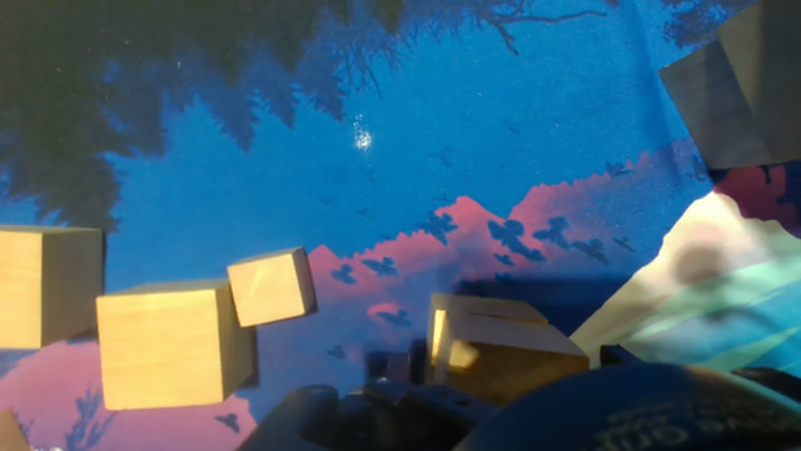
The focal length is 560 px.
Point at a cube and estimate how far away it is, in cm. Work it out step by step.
Location: (177, 345)
Endpoints: (101, 350), (253, 339)
Apparent span = √((253 − 101)² + (350 − 339)²) = 152 px
Physical span ≈ 6.6 cm
Depth = focal length × physical span / apparent span = 560 × 6.6 / 152 = 24.3 cm
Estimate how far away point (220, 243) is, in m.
0.285
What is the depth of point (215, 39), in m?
0.279
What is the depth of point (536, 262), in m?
0.286
